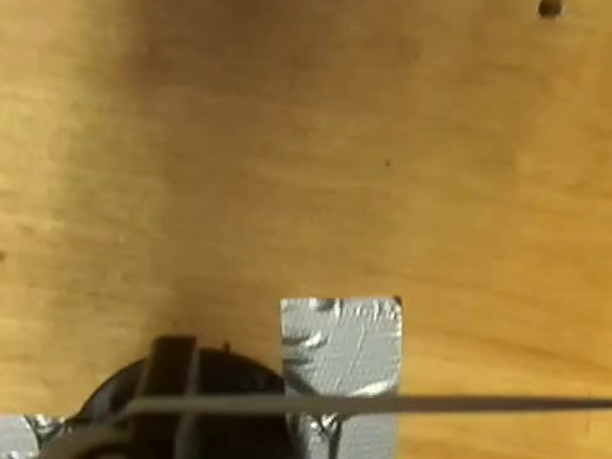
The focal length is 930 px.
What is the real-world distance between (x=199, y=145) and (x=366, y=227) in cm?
7.2

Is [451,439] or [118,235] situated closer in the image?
[118,235]

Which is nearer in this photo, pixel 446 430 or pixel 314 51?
pixel 314 51

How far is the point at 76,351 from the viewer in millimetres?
357

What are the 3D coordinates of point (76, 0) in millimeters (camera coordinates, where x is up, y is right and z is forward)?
(80, -80, 324)

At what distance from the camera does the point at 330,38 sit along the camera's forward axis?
13.34 inches

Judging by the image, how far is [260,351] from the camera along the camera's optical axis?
368mm

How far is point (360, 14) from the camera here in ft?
1.109

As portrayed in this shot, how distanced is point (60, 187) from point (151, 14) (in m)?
0.071

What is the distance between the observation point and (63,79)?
0.330m

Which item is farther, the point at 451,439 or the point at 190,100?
the point at 451,439

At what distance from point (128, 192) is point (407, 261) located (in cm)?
11.1

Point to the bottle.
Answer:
(246,427)

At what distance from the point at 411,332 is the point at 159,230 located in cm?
10.9

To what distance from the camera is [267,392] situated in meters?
0.365

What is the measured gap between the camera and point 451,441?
1.276 feet

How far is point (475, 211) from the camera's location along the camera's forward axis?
0.364m

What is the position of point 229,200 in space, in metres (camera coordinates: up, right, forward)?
(0.011, -0.029, 0.350)

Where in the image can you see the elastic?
(497,405)
